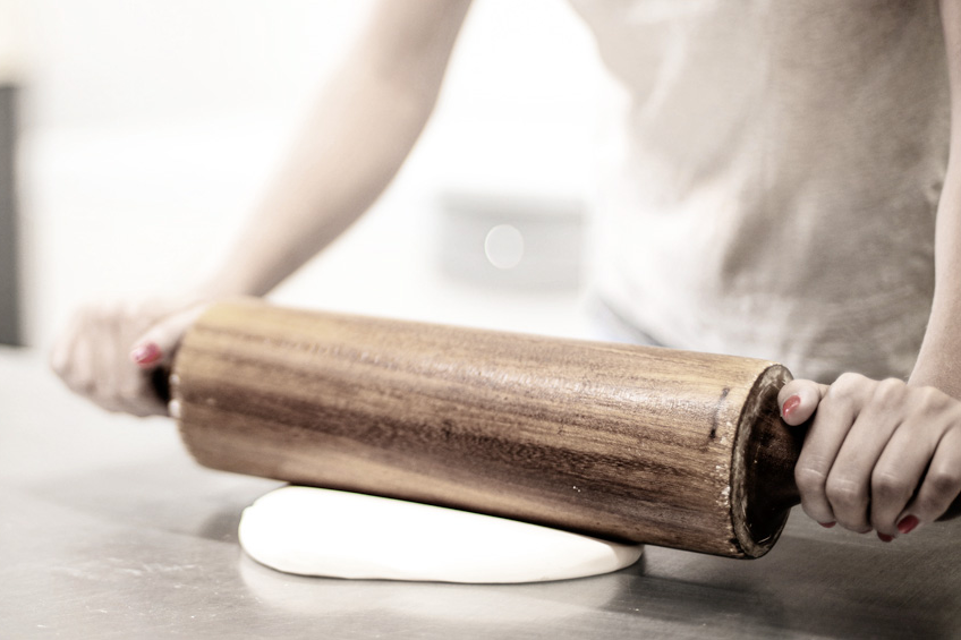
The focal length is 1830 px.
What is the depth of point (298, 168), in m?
1.102
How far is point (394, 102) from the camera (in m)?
1.130
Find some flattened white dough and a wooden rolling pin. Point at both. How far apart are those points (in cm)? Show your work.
Flattened white dough: pixel (413, 540), depth ≈ 88.0 cm
Wooden rolling pin: pixel (493, 424), depth ≈ 87.0 cm
Difference across the image ≈ 6.9 cm
Depth difference = 88.0 - 87.0 = 1.0 cm
Total distance = sqrt(difference across the image^2 + depth difference^2) = sqrt(6.9^2 + 1.0^2) = 7.0 cm
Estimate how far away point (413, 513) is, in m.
0.900
